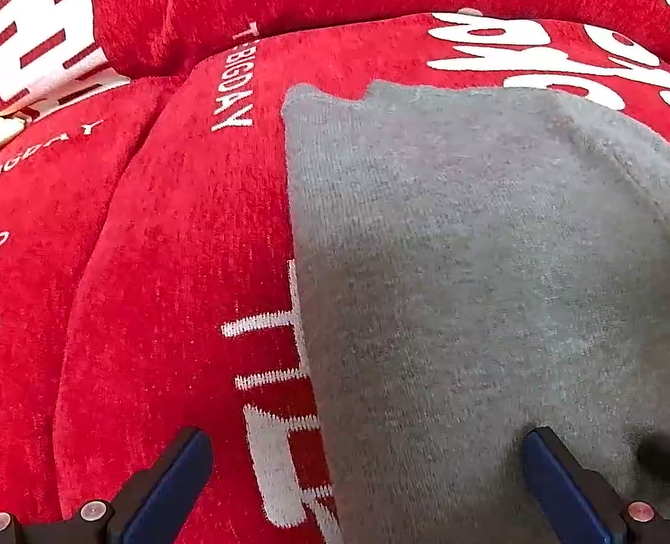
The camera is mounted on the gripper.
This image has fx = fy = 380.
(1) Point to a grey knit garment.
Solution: (488, 301)
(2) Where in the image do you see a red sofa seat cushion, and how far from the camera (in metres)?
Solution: (164, 332), 0.18 m
